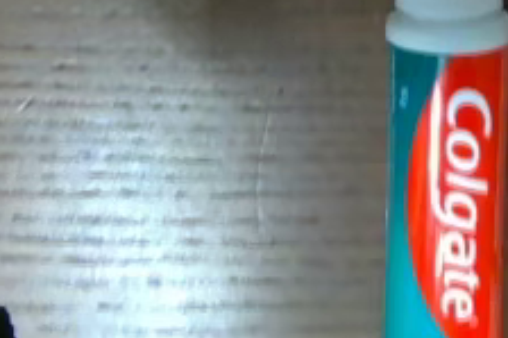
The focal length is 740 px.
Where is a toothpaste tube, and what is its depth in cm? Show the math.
Location: (450, 26)
Edge pixels: (388, 205), (501, 205)
Apparent span = 501 − 388 = 113 px
Actual span ≈ 2.0 cm
Depth = focal length × actual span ÷ apparent span = 740 × 2.0 ÷ 113 = 13.1 cm
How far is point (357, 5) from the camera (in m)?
0.14
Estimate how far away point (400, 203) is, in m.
0.13
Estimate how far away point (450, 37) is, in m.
0.12
